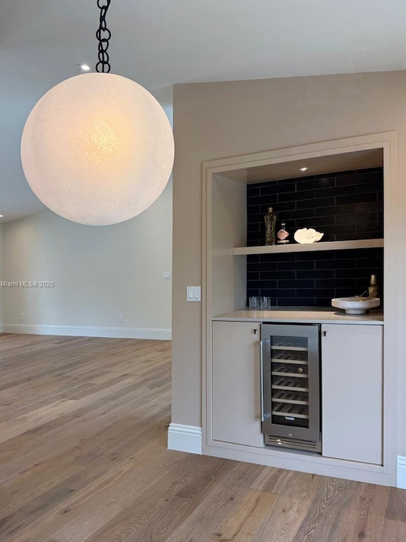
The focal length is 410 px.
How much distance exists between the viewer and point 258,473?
261 cm

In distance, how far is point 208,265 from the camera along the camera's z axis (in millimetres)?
2936

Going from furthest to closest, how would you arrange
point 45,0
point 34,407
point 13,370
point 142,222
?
point 142,222 → point 13,370 → point 34,407 → point 45,0

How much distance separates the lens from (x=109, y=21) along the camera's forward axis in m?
2.18

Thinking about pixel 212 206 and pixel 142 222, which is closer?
pixel 212 206

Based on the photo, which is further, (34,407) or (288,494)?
(34,407)

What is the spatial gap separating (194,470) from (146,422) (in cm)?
99

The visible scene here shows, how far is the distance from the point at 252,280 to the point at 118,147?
8.34 feet

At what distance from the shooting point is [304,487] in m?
2.41

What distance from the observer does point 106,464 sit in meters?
2.71

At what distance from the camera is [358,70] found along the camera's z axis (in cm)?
253

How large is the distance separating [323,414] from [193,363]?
3.15 feet

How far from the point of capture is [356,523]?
6.68ft

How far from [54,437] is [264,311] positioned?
1956mm

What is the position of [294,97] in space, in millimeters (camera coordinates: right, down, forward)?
(608, -1151, 2754)

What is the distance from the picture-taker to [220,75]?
2818 mm

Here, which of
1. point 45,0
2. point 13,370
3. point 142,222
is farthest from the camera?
point 142,222

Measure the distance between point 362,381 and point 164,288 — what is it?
5967mm

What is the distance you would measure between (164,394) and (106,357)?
7.84 ft

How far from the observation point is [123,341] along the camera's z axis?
26.5 ft

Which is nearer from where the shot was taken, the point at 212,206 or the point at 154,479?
the point at 154,479

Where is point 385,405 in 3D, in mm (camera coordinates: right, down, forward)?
(1091, 806, 2428)

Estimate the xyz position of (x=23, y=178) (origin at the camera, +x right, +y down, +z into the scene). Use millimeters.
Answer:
(-2868, -1477, 6453)
